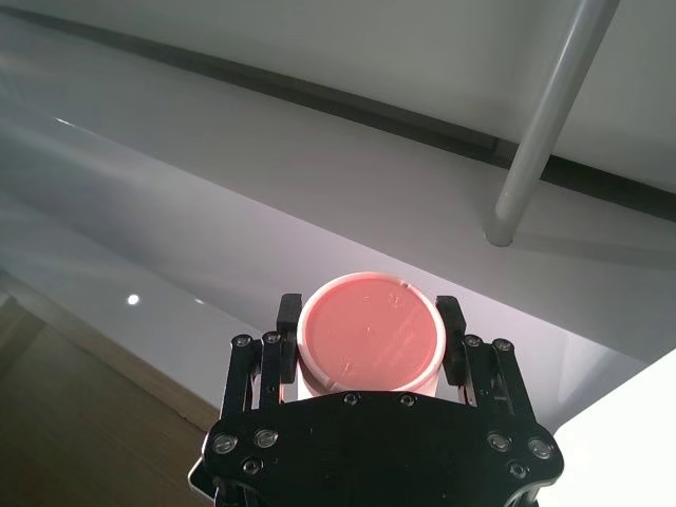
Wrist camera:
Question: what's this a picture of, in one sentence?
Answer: it's a close view of a black gripper holding a round, pink-topped object near some pale grey, glossy surfaces.

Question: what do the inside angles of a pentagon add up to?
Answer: they add up to 540 degrees.

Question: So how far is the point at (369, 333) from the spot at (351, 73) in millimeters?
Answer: 903 mm

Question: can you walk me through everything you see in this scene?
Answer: a black gripper is holding a round container-like object with a pink top and a pale rim. behind it are smooth, pale grey surfaces with a dark gap running across them and a grey rod sticking out. there's a wood-look surface in the lower left and a bright white area in the lower right.

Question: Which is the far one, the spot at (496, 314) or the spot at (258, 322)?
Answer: the spot at (258, 322)

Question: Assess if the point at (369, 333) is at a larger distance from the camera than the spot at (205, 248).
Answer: no

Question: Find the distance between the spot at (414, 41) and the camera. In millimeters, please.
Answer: 814 mm

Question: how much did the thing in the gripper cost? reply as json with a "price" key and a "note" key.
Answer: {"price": null, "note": "can't tell the price from a photo"}

